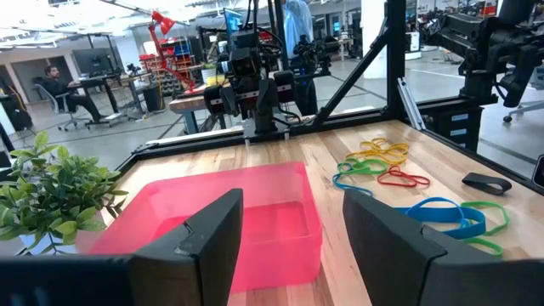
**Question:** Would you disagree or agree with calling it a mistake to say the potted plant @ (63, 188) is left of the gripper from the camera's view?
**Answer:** Disagree

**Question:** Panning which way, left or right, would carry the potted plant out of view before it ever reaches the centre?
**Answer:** Right

